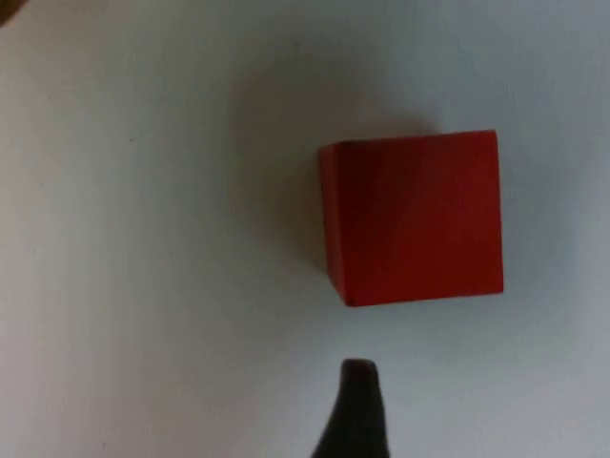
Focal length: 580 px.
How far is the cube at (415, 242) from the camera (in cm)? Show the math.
Actual size ≈ 5.0 cm
Opposite edges: (406, 137), (420, 300)
Size in pixels = √((420 − 406)² + (300 − 137)²) = 164 px
Distance from the camera = focal length × actual size / size in pixels = 580 × 5.0 / 164 = 17.7 cm
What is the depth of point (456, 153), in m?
0.175
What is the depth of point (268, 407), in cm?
23.1
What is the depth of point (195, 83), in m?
0.218
